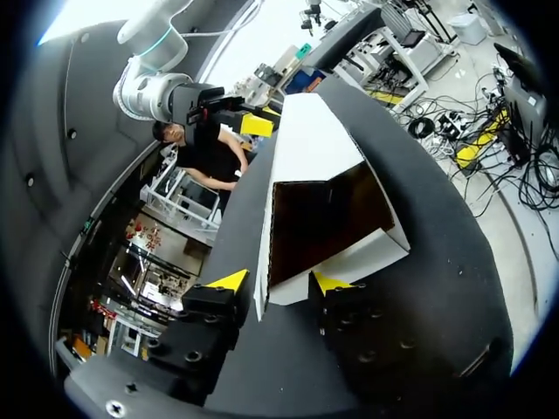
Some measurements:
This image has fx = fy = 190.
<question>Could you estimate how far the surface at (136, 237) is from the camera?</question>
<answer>roughly 2.583 meters</answer>
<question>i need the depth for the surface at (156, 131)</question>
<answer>roughly 1.088 meters</answer>
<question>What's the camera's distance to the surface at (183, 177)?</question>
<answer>roughly 3.266 meters</answer>
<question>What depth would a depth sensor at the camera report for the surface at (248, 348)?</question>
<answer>roughly 0.183 meters</answer>
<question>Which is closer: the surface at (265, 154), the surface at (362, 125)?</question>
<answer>the surface at (362, 125)</answer>
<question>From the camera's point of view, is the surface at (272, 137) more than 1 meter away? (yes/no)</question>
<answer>no</answer>
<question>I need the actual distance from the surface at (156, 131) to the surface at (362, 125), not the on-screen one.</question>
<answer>roughly 1.444 meters</answer>
